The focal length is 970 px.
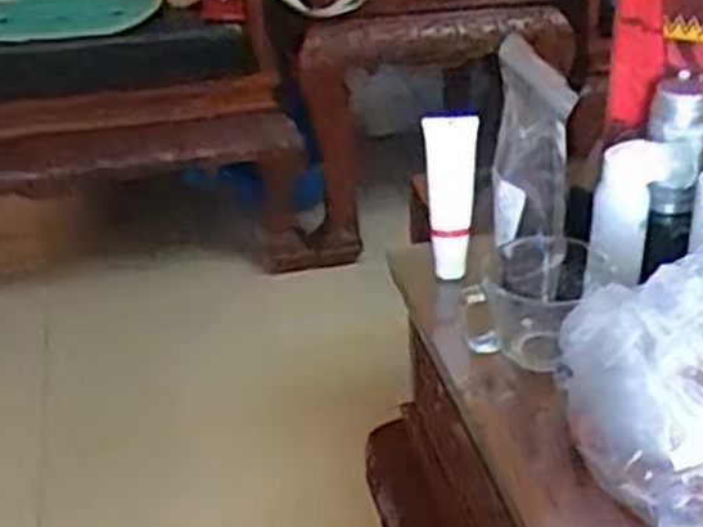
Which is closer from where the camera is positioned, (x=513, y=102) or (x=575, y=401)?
(x=575, y=401)

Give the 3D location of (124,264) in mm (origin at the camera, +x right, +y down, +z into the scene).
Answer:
(-479, 4, 2173)

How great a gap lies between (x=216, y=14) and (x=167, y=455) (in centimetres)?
80.8

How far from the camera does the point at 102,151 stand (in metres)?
2.027

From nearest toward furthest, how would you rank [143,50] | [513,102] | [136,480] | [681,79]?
[681,79], [513,102], [136,480], [143,50]

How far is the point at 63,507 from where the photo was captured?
64.43 inches

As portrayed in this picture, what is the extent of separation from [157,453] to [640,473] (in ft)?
4.084

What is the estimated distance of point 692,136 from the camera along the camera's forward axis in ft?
2.421

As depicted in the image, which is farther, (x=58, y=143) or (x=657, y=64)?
(x=58, y=143)

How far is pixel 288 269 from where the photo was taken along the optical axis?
2.191 metres

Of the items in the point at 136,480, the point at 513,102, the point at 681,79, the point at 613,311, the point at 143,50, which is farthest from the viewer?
the point at 143,50

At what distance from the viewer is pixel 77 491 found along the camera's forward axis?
1.671 m

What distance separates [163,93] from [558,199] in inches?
52.13

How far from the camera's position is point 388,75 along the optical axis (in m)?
2.175

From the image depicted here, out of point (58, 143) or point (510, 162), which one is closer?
point (510, 162)

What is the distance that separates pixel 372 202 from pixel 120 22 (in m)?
0.685

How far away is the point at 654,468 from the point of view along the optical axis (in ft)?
1.910

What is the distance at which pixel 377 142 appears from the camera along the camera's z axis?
8.143 feet

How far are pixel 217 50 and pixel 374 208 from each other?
553mm

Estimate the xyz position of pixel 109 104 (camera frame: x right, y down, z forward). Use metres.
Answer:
(-0.463, -0.307, 2.000)

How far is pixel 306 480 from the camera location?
148.1 cm

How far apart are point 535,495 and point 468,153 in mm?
291

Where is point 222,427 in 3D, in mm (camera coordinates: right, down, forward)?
(-217, 283, 1712)
